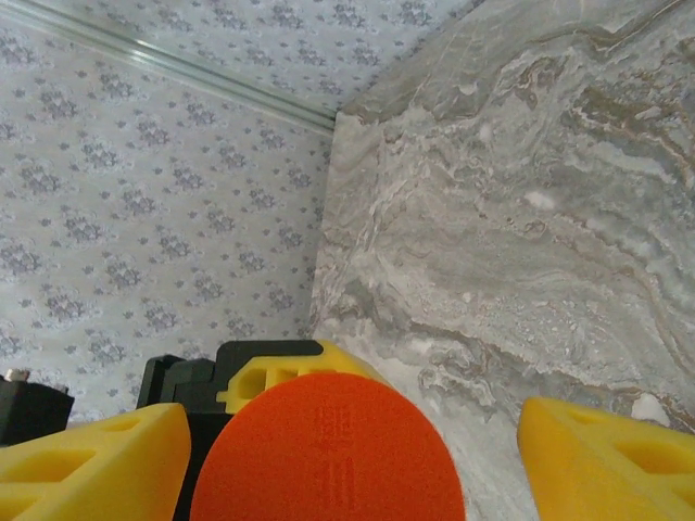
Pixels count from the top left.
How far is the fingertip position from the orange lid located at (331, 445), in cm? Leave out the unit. 1.4
